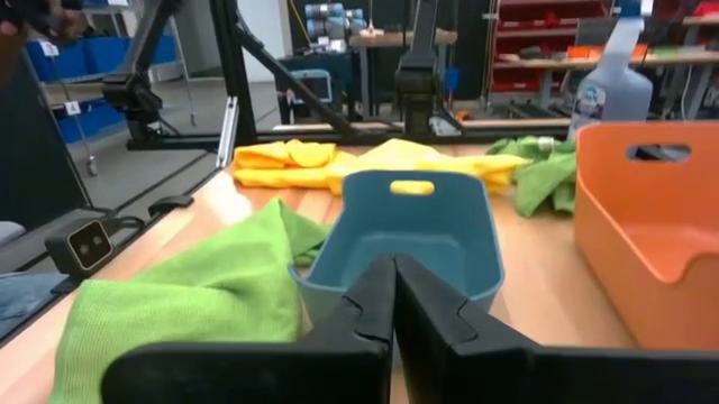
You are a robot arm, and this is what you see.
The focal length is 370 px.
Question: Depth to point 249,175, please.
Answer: 57.4 cm.

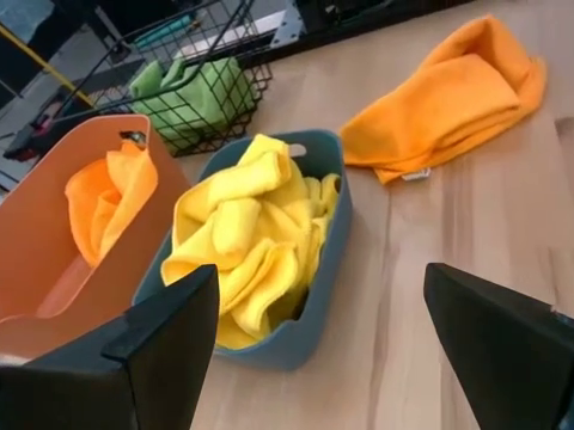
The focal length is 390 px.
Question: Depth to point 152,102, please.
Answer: 51.7 cm.

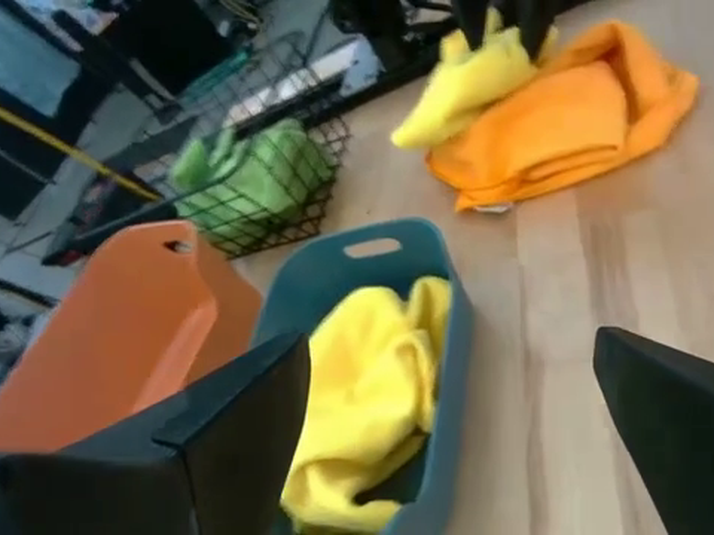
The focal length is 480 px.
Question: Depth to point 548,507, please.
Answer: 25.2 cm.

